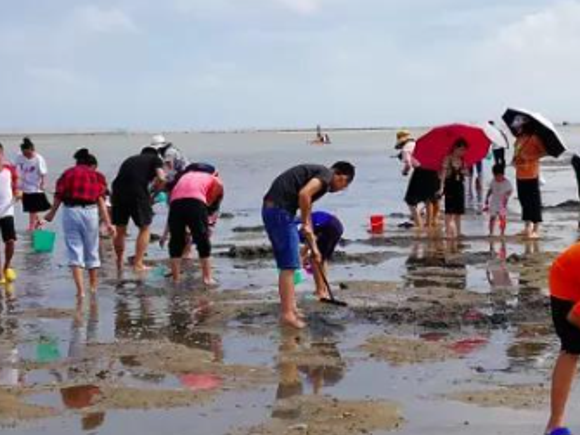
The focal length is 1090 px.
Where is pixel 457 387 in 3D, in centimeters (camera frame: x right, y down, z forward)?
(111, 112, 723)

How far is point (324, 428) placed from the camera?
20.5ft

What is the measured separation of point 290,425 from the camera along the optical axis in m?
6.36

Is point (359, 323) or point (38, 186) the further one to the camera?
point (38, 186)

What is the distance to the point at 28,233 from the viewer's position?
63.1 ft

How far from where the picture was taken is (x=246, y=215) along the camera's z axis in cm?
2274

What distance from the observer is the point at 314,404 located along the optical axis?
6.80 meters

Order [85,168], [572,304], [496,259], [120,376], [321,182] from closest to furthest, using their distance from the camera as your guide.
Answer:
[572,304] < [120,376] < [321,182] < [85,168] < [496,259]

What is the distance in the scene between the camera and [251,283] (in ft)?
40.7

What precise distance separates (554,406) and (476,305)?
14.7ft

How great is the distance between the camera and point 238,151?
68236 mm

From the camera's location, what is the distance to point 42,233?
15.2m

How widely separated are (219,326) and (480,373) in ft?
9.25

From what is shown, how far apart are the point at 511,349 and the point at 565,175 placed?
90.2 feet

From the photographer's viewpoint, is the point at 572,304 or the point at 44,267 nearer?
the point at 572,304

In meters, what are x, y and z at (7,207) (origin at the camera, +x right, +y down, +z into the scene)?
(-3.38, -0.13, 13.12)

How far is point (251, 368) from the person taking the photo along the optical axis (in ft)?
26.0

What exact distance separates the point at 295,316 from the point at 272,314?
567 mm

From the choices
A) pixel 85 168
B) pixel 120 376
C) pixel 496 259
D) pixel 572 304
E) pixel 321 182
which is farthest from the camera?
pixel 496 259

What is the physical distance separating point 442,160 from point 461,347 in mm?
7599

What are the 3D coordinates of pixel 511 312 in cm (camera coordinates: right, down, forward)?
(204, 87, 1000)

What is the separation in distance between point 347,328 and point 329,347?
0.80 metres

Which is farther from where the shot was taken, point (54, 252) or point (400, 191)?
point (400, 191)
